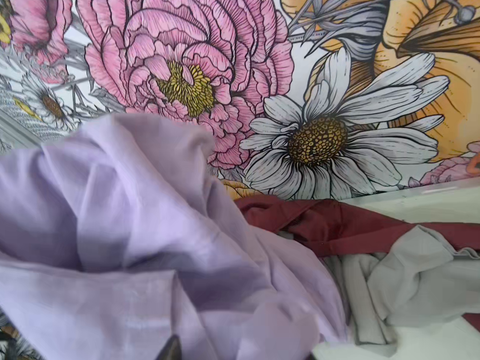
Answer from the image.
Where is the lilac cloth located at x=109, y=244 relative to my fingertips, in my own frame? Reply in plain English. 7.3 centimeters left, 0.1 centimeters up and 6.3 centimeters forward, gripper frame.
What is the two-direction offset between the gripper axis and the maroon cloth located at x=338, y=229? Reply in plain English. In gripper coordinates, pointing the fingers straight at the maroon cloth located at x=338, y=229 calls for a shift of 17.4 centimeters right and 12.6 centimeters down.
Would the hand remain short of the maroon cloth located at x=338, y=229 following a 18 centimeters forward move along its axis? yes
